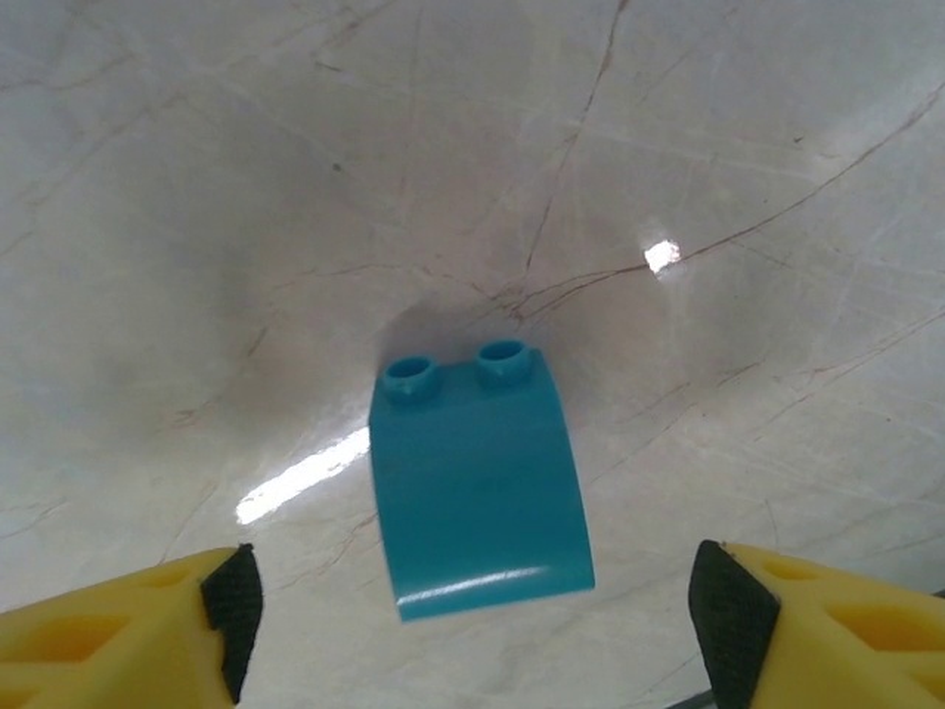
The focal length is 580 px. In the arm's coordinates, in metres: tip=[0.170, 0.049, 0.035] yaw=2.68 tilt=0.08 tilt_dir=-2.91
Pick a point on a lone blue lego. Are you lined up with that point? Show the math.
Lone blue lego: at (480, 480)
Where the gripper would land: (475, 575)
Error right in the picture ~ 0.000 m
Error up in the picture ~ 0.017 m
Picture right, in the arm's axes = (cos(yaw), sin(yaw)) = (cos(2.68), sin(2.68)) = (-0.895, 0.445)
Picture up, in the arm's axes = (-sin(yaw), cos(yaw)) = (-0.445, -0.895)
Move = error right * picture right + error up * picture up = 0.000 * (-0.895, 0.445) + 0.017 * (-0.445, -0.895) = (-0.008, -0.015) m
Target = tip + move = (0.170, 0.049) + (-0.008, -0.015) = (0.162, 0.034) m
Length of the move = sqrt((-0.008)**2 + (-0.015)**2) = 0.017 m
Lined up (within 0.02 m)? 0.017 < 0.02, so yes
